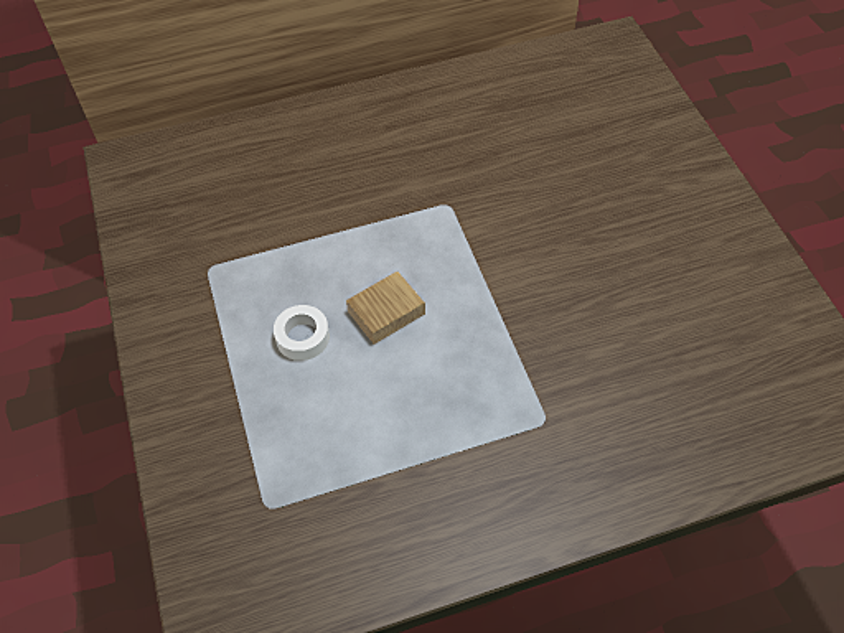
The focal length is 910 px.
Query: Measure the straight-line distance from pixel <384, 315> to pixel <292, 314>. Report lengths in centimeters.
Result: 9.4
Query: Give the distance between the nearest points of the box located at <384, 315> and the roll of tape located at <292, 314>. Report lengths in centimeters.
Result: 2.7
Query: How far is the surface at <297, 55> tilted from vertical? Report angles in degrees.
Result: 0
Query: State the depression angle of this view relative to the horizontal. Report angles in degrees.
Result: 57
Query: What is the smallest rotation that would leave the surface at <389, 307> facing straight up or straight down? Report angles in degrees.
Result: 0
